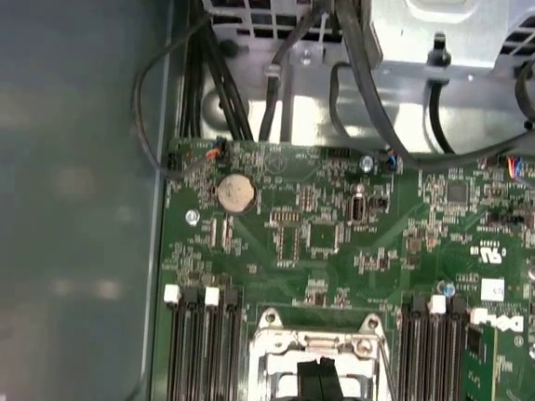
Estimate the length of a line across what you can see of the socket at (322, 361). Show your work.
Real size ≈ 7.6 cm
Opposite edges: (248, 360), (388, 362)
Apparent size = √((388 − 248)² + (362 − 360)²) = 140 px
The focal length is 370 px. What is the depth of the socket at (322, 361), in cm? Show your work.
Depth = focal length × real size / apparent size = 370 × 7.6 / 140 = 20.1 cm
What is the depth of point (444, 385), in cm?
19.7
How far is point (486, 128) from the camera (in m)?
0.221
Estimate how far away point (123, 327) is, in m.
0.169
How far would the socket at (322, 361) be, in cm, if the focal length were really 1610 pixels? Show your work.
Depth = focal length × real size / apparent size = 1610 × 7.6 / 140 = 87.4 cm
